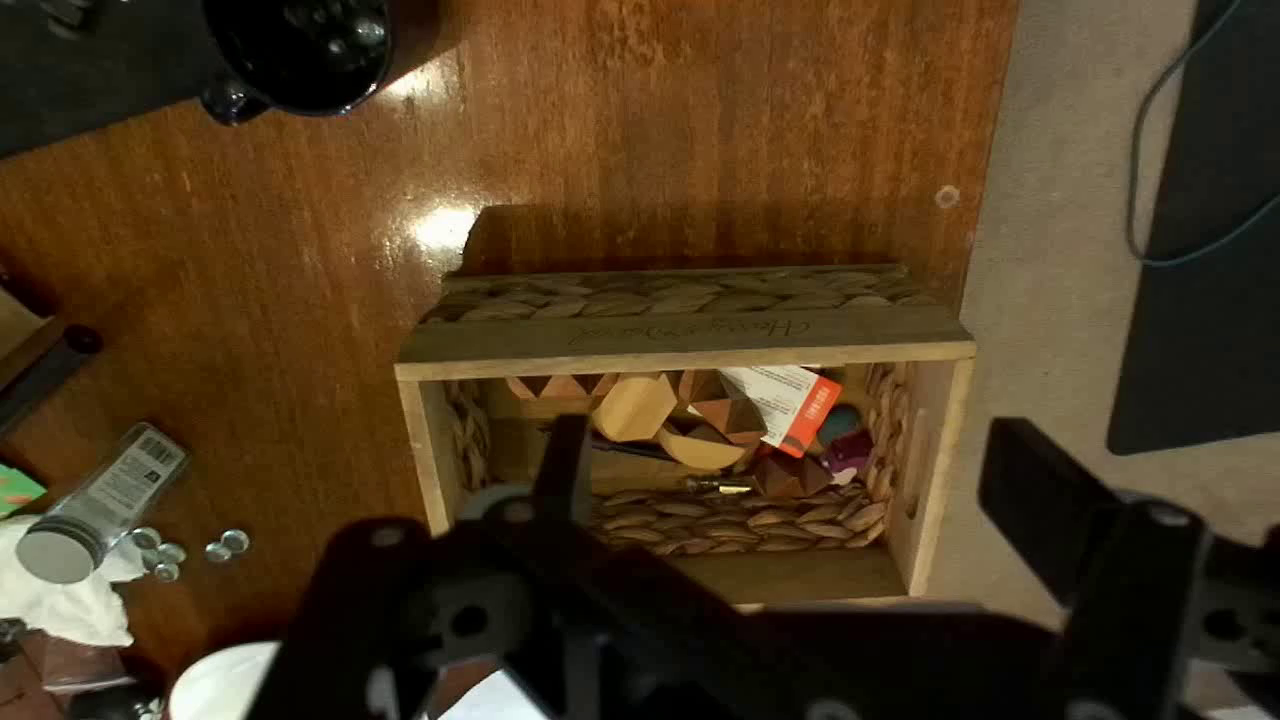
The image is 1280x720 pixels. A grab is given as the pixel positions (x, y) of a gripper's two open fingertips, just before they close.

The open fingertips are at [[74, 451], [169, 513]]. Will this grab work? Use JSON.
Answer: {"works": false, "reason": "misses"}

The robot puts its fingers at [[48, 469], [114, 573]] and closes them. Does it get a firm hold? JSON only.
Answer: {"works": true}

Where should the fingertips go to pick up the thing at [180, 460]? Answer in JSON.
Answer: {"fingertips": [[34, 497], [133, 551]]}

